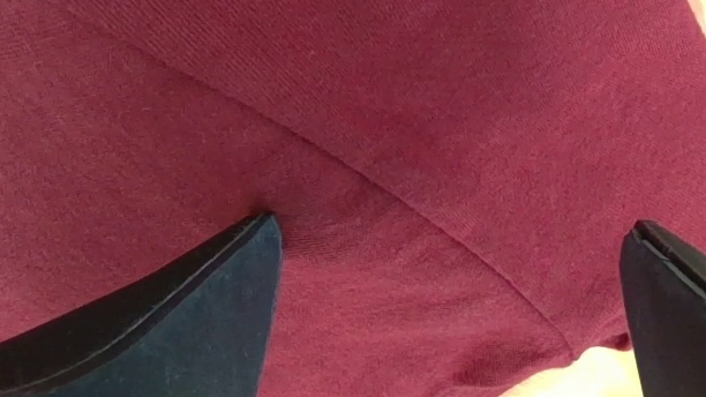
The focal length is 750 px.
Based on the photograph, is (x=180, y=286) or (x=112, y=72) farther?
(x=112, y=72)

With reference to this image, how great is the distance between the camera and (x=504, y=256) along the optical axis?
184mm

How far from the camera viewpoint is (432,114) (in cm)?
15.8

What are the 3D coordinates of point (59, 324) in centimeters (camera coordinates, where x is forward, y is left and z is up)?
(9.8, 3.6, -1.5)

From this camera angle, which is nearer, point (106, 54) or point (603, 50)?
point (106, 54)

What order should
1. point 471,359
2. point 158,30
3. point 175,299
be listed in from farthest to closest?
point 471,359, point 158,30, point 175,299

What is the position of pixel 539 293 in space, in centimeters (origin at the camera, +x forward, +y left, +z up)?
(19.6, -5.0, -2.5)

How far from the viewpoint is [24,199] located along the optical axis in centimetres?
13.8

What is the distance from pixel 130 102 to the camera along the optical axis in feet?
0.44

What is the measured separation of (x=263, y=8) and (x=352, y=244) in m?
0.06

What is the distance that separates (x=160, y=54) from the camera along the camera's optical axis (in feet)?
0.42

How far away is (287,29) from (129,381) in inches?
2.75

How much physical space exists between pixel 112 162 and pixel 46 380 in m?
0.07

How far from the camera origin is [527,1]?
153mm

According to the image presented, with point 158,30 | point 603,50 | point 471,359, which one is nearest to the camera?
point 158,30

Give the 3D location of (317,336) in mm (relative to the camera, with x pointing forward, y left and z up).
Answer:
(186, 8, -33)

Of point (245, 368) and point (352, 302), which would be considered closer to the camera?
point (245, 368)

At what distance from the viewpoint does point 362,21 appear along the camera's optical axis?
14.1cm

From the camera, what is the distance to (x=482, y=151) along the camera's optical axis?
0.17 metres

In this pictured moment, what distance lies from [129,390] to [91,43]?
0.202 ft

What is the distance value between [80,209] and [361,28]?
61mm

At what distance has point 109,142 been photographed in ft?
0.45

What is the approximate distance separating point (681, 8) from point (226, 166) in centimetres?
11.4
